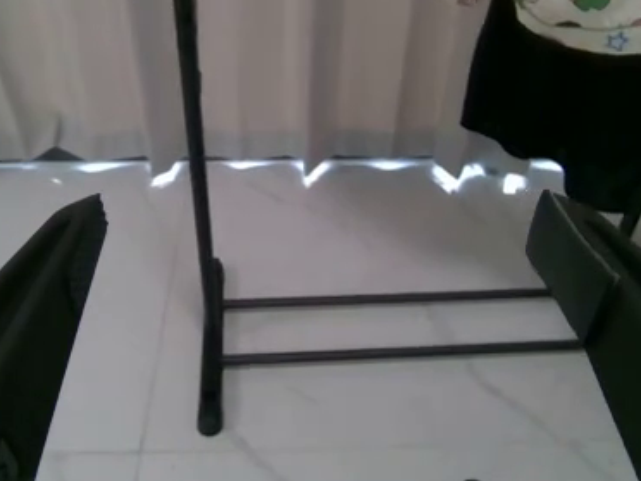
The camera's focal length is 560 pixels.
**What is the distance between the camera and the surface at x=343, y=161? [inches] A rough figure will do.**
62

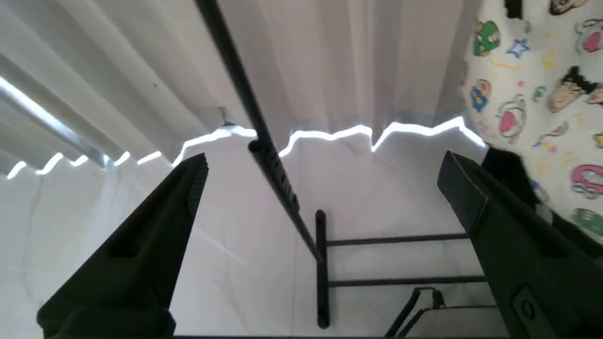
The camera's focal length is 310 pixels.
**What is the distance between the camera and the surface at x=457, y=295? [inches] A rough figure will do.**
39

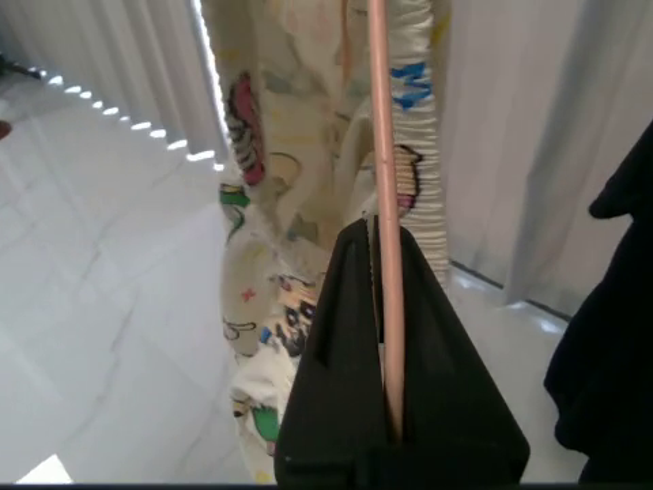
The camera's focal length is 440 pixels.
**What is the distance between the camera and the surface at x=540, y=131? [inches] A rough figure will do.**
43

